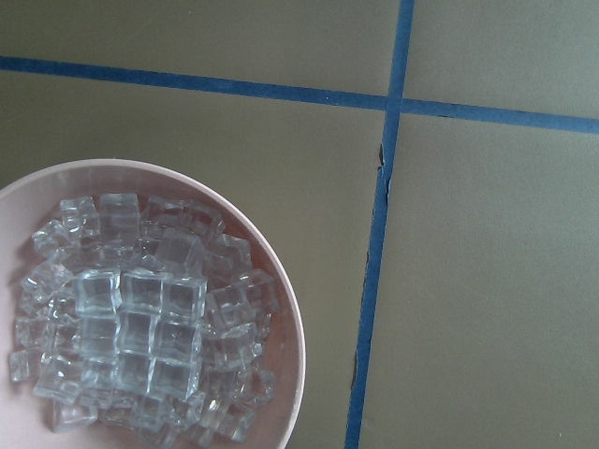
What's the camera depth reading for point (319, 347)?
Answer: About 31.7 cm
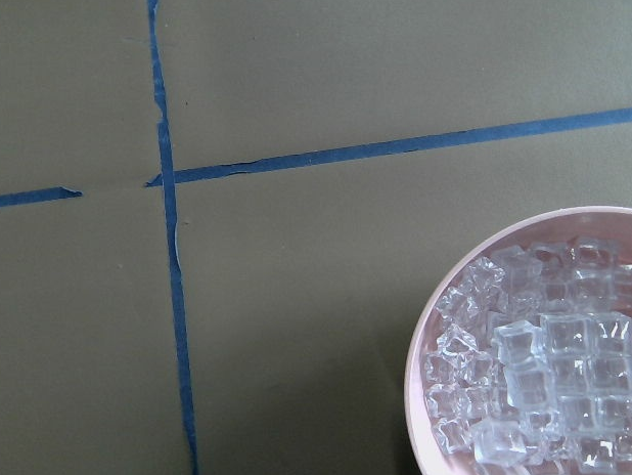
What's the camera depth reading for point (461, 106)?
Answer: About 35.8 cm
